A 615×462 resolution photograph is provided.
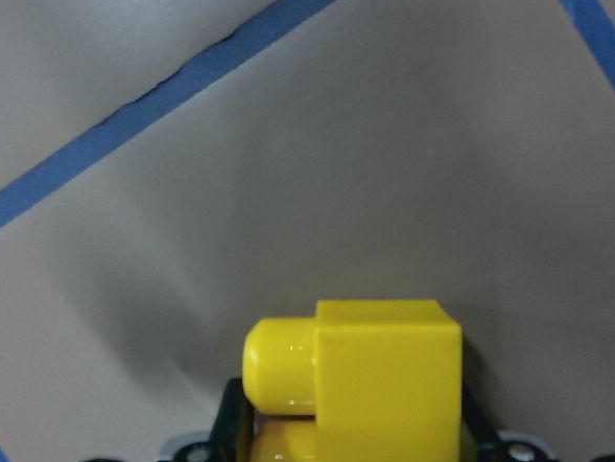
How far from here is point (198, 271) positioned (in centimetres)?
15.7

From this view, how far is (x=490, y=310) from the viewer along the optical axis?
0.507ft

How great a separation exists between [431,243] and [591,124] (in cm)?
6.1

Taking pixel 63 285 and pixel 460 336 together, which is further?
pixel 63 285

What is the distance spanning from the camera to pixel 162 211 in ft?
0.511

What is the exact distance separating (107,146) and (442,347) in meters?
0.118

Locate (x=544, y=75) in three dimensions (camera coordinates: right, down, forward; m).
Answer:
(0.073, -0.048, 0.148)

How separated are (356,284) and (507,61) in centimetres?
8.4

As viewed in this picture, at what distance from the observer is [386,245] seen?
0.506 ft

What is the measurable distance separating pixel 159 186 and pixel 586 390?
5.99 inches

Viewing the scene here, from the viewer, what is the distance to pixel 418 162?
0.152 metres

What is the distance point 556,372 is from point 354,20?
0.422 feet

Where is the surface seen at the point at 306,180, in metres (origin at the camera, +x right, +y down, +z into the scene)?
(0.000, -0.016, 0.153)

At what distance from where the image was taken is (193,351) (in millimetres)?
159

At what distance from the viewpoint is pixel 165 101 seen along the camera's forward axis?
153mm

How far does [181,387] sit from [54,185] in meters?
0.077

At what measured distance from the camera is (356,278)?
15.5 cm

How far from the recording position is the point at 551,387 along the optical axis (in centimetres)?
15.6

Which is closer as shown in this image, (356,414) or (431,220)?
(356,414)

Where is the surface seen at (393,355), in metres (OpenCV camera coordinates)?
(0.022, 0.032, 0.125)
